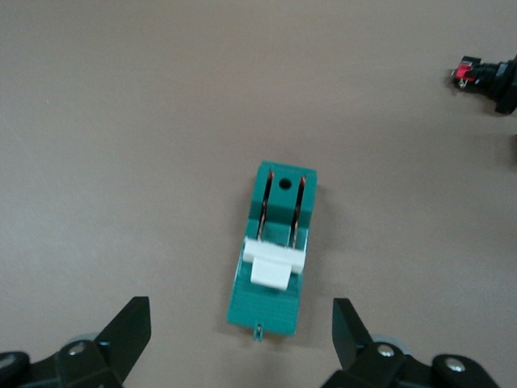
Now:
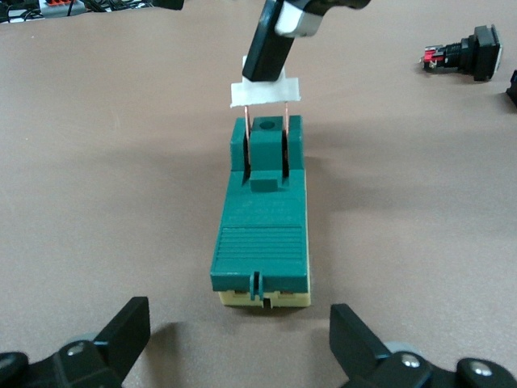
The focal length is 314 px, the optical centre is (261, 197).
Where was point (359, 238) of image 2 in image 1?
[341, 281]
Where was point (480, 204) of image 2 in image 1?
[442, 265]
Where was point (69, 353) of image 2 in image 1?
on the gripper
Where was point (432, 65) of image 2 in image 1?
[461, 84]
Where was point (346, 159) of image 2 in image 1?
[348, 193]
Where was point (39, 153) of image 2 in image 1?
[63, 124]
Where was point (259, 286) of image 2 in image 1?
[260, 334]
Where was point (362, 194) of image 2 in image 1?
[353, 236]
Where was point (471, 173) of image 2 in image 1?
[448, 231]
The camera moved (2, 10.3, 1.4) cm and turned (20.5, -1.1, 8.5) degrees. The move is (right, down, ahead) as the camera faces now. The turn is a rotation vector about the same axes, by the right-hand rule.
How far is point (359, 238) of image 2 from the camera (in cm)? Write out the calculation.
Same point in image 1: (341, 281)
Lens distortion: small
Without the rotation = (341, 281) rotated by (-20.5, 1.1, -8.5) degrees = (385, 404)
Parallax in y = 404 − 238 = 166 px
Pixels from centre = 404 − 197 = 207 px
Depth = (focal length × move down − pixels from centre × move ahead) / parallax = (314 × 10.3 − 207 × 1.4) / 166 = (3234.2 − 289.8) / 166 = 2944.4 / 166 = 17.7 cm
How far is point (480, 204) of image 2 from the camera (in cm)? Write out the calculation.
Same point in image 1: (442, 265)
Lens distortion: small
Without the rotation = (442, 265) rotated by (-20.5, 1.1, -8.5) degrees = (495, 365)
Parallax in y = 365 − 204 = 161 px
Pixels from centre = 365 − 197 = 168 px
Depth = (focal length × move down − pixels from centre × move ahead) / parallax = (314 × 10.3 − 168 × 1.4) / 161 = (3234.2 − 235.2) / 161 = 2999 / 161 = 18.6 cm
